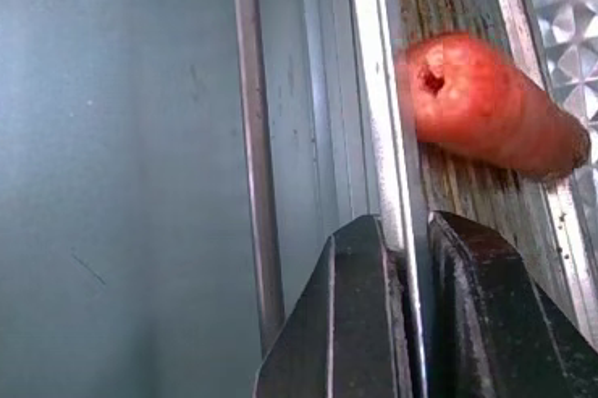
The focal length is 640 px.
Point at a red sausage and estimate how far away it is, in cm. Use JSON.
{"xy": [480, 109], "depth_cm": 10.4}
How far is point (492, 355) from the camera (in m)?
0.063
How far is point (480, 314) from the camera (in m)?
0.067
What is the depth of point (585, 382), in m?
0.062
